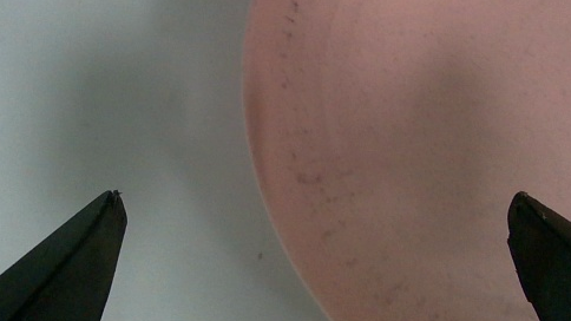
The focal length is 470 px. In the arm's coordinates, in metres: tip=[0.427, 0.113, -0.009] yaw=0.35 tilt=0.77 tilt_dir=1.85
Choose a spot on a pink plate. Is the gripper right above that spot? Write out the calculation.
Pink plate: pixel (453, 78)
Going straight down, the gripper lands at: (280, 200)
Offset right in the image ≈ 0.063 m
Offset up in the image ≈ 0.044 m
Image right, in the arm's axes = (cos(yaw), sin(yaw)) = (cos(0.35), sin(0.35)) = (0.939, 0.343)
Image up, in the arm's axes = (-sin(yaw), cos(yaw)) = (-0.343, 0.939)
Move = offset right × image right + offset up × image up = 0.063 × (0.939, 0.343) + 0.044 × (-0.343, 0.939) = (0.044, 0.063) m
Goal = tip + move = (0.427, 0.113) + (0.044, 0.063) = (0.471, 0.176) m
Distance to move = √(0.044² + 0.063²) = 0.077 m
Lined up (within 0.02 m)? 0.077 ≥ 0.02, so no
